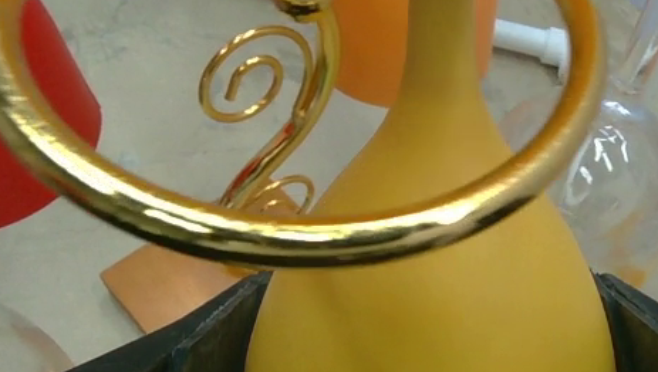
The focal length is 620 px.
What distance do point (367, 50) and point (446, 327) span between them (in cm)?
17.8

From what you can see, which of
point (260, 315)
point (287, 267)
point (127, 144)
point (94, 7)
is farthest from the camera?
point (94, 7)

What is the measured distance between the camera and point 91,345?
39.5 cm

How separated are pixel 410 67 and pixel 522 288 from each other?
36 millimetres

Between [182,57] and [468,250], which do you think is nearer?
[468,250]

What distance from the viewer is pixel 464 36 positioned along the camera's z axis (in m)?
0.086

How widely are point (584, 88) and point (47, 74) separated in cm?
20.7

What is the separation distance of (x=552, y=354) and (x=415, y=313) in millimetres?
22

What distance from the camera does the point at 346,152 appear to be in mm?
483

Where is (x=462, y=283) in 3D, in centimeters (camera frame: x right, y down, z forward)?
(1.8, 1.3, 8.4)

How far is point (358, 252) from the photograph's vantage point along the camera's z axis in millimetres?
48

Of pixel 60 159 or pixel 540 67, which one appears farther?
pixel 540 67

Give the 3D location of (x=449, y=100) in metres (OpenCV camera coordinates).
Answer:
(0.018, -0.013, 0.089)

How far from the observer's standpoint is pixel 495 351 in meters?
0.083

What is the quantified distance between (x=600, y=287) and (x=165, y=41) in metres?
0.504

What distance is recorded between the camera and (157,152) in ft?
1.586

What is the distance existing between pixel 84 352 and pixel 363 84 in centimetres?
24.4

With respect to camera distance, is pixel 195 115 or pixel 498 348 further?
pixel 195 115

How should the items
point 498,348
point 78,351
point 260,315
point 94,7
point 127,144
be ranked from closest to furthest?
1. point 498,348
2. point 260,315
3. point 78,351
4. point 127,144
5. point 94,7

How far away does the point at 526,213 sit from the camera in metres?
0.090

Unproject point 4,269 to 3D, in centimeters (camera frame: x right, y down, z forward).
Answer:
(-19.7, 5.1, 42.6)

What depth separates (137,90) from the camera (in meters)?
0.522

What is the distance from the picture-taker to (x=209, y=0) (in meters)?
0.591
